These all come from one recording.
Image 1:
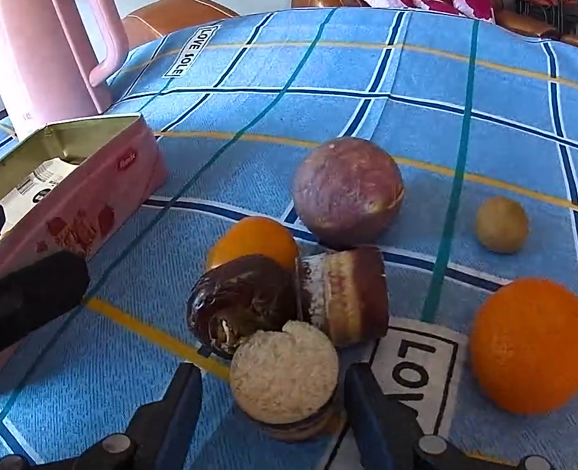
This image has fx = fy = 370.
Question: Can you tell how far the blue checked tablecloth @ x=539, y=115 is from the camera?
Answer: ~9 inches

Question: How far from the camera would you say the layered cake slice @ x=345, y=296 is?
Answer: ~5 inches

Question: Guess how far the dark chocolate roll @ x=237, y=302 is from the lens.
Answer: ~4 inches

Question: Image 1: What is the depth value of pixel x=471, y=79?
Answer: ~11 inches

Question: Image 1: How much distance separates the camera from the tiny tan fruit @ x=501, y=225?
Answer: ~6 inches

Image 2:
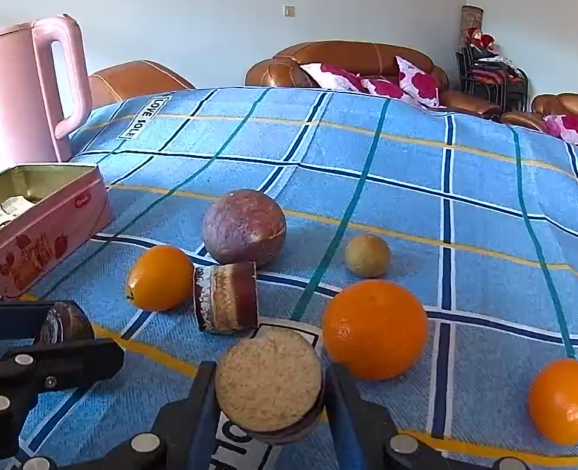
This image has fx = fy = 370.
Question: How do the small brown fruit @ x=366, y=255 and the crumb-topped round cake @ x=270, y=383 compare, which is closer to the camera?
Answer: the crumb-topped round cake

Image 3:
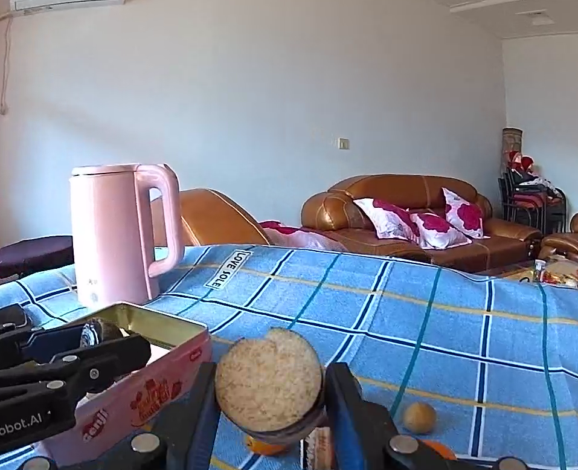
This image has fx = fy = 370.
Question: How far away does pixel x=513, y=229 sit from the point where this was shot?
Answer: ~119 inches

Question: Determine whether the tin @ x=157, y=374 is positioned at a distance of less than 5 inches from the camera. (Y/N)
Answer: N

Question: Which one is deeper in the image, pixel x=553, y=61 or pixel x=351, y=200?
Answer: pixel x=553, y=61

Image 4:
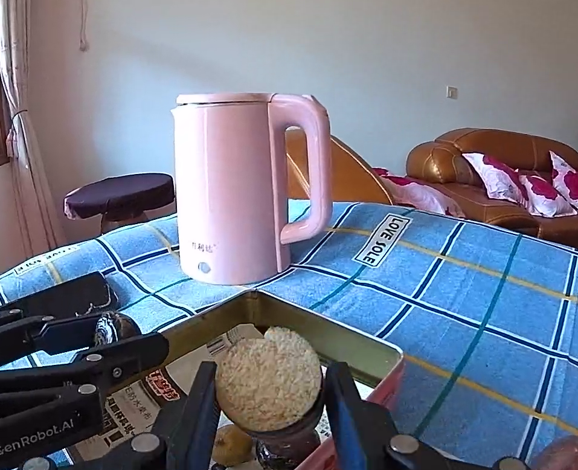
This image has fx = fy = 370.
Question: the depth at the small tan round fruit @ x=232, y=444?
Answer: ~7 inches

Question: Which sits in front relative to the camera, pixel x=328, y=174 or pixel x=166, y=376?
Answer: pixel x=166, y=376

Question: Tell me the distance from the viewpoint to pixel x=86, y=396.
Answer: ~4 inches

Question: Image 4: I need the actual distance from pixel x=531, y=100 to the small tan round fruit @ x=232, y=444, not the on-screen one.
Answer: ~140 inches

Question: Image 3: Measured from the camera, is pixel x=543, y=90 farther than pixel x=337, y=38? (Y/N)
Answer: Y

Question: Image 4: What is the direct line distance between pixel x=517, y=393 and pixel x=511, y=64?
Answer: ~129 inches

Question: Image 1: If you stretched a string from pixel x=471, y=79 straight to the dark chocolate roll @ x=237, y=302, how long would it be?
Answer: ~11 inches

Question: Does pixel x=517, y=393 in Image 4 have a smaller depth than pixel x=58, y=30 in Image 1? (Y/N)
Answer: Y

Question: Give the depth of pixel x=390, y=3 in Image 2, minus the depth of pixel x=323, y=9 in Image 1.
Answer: 102 inches

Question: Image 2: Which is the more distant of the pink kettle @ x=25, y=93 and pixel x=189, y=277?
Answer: the pink kettle @ x=25, y=93

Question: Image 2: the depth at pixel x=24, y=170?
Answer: ~12 inches

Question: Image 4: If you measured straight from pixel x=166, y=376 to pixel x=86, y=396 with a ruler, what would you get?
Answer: ~6 inches

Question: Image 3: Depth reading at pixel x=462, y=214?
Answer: ~116 inches

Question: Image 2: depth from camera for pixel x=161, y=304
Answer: ~7 inches

